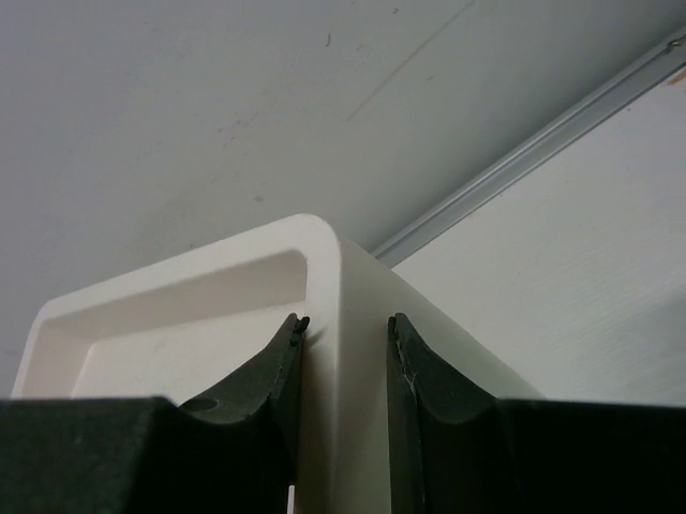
The z-distance from the camera to the spot at x=565, y=378 is 32.8cm.
The depth of the spot at x=269, y=362 is 10.0cm.
The camera depth at the spot at x=657, y=394 is 28.8cm.
